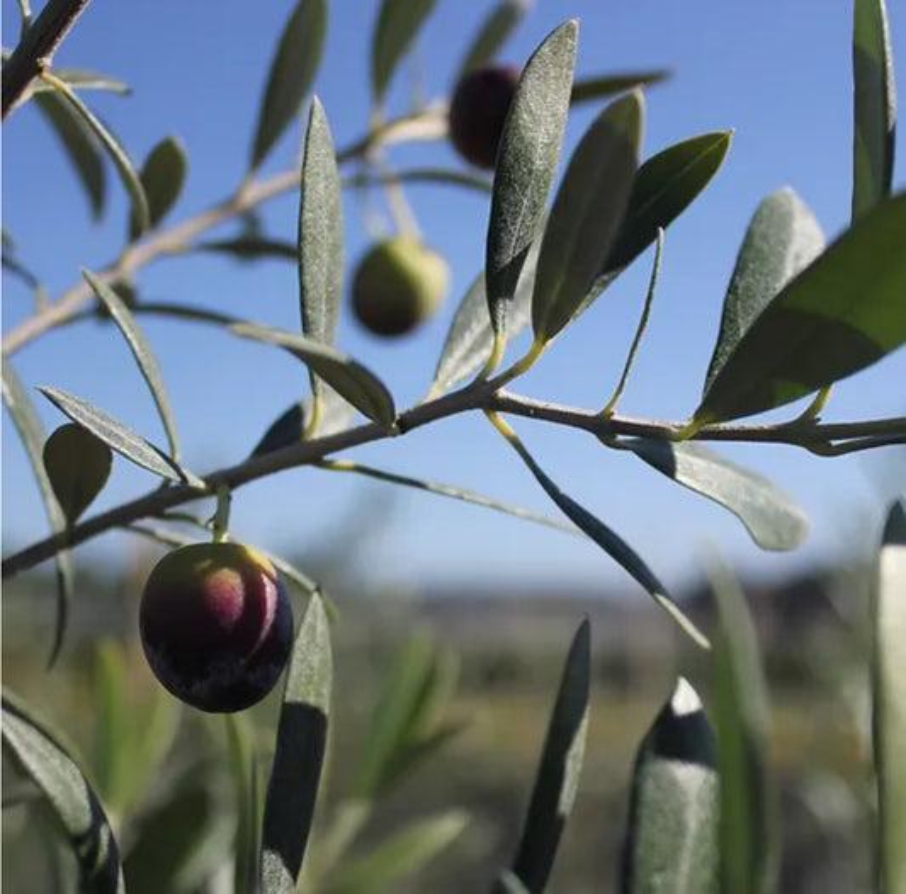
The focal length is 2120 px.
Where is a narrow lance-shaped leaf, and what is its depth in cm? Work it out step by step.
Pixel: (526, 167)
Opposite edges: (498, 344), (563, 24)
Span in the image = sqrt((563 - 498)**2 + (344 - 24)**2) = 327 px
Real span ~ 3.8 cm
Depth = focal length * real span / span in the image = 2120 * 3.8 / 327 = 24.6 cm
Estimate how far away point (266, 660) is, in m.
0.259
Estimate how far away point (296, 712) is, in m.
0.241
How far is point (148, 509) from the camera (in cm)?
26.9
